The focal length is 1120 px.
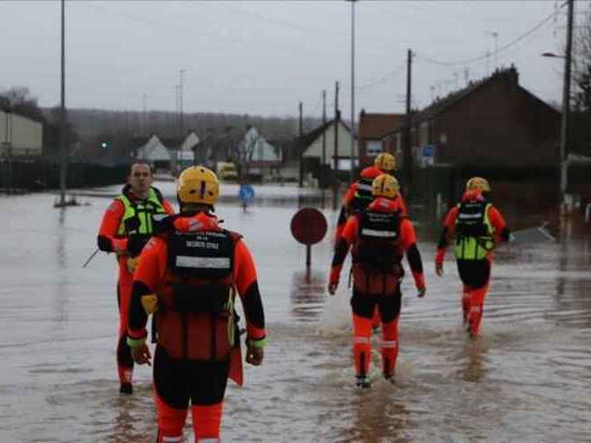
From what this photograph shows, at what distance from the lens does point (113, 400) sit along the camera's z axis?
900 cm

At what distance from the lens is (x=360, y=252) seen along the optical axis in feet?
32.2

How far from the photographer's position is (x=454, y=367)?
10.8m

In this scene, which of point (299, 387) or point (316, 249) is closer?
point (299, 387)

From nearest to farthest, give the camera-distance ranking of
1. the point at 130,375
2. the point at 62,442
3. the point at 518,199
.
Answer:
1. the point at 62,442
2. the point at 130,375
3. the point at 518,199

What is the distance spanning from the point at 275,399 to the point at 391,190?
6.92 ft

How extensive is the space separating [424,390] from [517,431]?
151 cm

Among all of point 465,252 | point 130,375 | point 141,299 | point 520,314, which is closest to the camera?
point 141,299

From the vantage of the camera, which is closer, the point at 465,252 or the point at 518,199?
the point at 465,252

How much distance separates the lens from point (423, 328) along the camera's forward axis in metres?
13.5

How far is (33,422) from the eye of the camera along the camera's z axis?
823 centimetres

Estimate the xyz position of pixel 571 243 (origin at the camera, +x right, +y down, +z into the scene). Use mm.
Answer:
(7311, 574, 29731)

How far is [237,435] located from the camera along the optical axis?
26.2ft

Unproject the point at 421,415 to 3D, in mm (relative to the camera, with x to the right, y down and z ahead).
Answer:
(971, 1494, 8670)

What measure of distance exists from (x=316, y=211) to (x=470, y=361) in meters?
9.60

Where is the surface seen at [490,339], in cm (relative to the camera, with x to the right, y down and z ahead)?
(219, 133, 1264)

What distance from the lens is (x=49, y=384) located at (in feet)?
31.7

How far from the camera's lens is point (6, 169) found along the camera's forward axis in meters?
67.0

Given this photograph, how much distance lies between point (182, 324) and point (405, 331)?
738cm

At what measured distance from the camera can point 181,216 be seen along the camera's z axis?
6.21 m

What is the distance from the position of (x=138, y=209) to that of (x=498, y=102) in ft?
207

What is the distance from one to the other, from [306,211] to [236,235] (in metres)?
14.3

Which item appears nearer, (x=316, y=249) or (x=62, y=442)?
(x=62, y=442)
